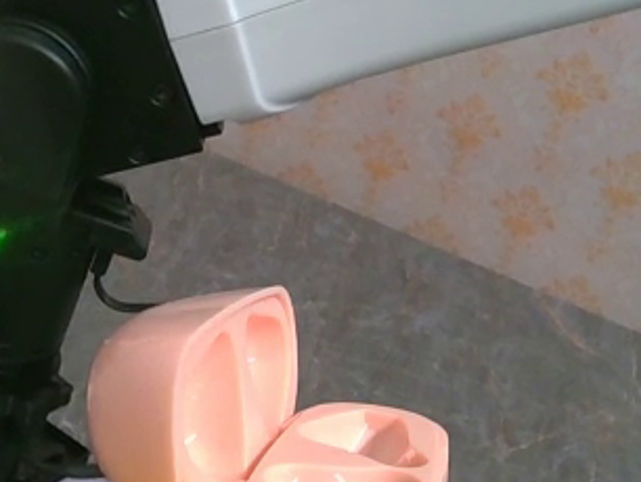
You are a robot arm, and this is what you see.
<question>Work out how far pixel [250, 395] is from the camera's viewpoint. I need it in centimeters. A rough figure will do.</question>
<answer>10 centimeters.</answer>
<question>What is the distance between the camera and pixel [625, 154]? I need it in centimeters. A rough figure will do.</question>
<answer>68 centimeters.</answer>
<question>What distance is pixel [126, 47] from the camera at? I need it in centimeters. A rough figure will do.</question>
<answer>19 centimeters.</answer>
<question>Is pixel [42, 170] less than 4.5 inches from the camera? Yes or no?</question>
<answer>No.</answer>
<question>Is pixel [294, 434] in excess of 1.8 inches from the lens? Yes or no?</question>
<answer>Yes.</answer>
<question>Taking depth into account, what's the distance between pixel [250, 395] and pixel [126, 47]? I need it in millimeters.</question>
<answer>122 millimeters.</answer>
